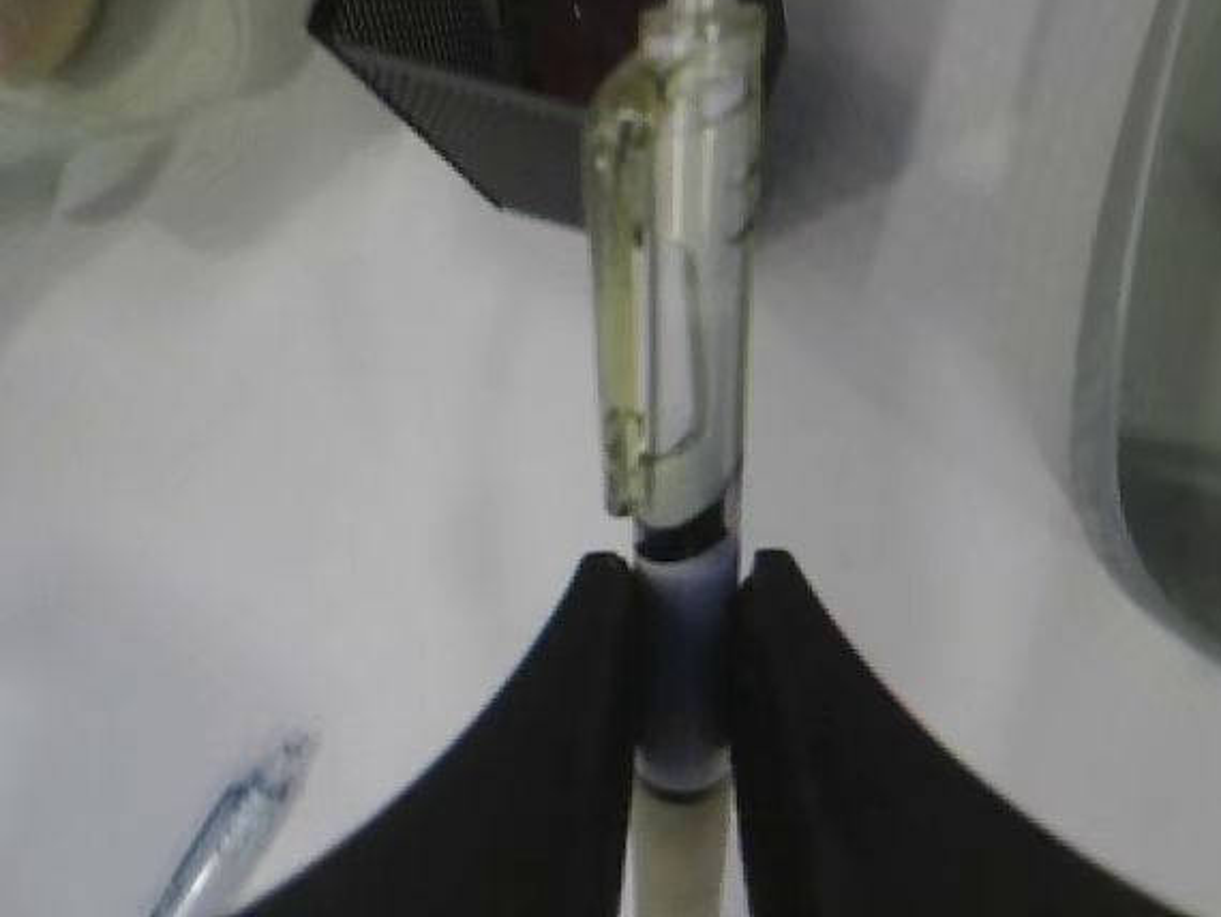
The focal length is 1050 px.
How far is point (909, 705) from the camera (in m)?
0.273
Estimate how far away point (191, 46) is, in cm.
33.8
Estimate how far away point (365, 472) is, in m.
0.308
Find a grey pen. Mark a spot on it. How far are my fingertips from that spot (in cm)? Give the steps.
Where the fingertips would meet: at (679, 582), depth ~ 12.1 cm
Grey pen: at (230, 843), depth ~ 29.5 cm
Forward = object depth - fingertip depth = 29.5 - 12.1 = 17.4 cm
Right of the fingertips ~ -12.7 cm
Down from the fingertips ~ 10.8 cm
Total distance = sqrt(forward**2 + right**2 + down**2) = sqrt(17.4**2 + (-12.7)**2 + 10.8**2) = 24.1 cm
